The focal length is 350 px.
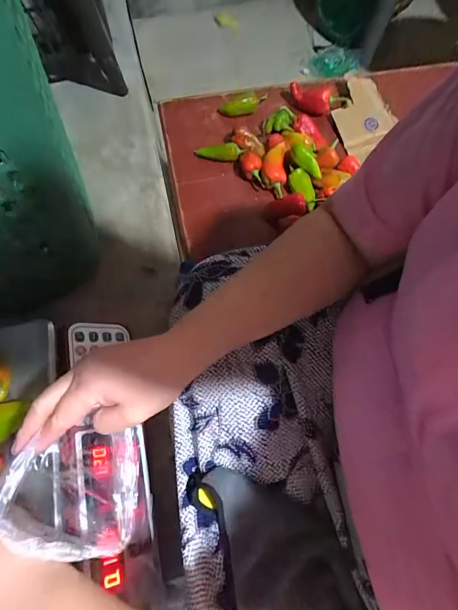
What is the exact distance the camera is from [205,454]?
1.162 feet

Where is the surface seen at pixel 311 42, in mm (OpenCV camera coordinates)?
(284, -903, 1214)

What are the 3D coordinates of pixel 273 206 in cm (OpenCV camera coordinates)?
(7.6, -16.9, 60.5)

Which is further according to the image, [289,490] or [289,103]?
[289,103]

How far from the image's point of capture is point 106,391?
26.5 centimetres

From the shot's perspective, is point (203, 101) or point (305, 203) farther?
point (203, 101)

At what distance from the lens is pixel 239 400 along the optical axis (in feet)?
1.171

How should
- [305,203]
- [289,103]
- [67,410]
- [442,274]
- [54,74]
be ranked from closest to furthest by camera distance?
[442,274]
[67,410]
[305,203]
[289,103]
[54,74]

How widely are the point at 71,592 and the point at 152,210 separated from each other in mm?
518

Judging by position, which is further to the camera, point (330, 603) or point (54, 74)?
point (54, 74)

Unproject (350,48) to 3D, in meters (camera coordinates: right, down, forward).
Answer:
(0.400, -0.844, 1.160)

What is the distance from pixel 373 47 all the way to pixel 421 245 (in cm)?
128.0

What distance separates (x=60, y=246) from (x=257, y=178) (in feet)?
1.132

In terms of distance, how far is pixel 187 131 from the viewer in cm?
73.1

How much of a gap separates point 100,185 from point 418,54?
1.396 meters

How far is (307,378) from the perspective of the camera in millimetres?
362

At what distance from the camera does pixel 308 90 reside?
2.226ft

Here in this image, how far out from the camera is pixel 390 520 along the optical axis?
273 mm

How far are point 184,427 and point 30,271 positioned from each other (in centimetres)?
29.3

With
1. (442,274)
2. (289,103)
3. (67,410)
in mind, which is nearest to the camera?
(442,274)

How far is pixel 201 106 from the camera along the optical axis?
0.685 metres

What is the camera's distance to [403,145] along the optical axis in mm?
266

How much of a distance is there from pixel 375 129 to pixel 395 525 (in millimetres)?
670
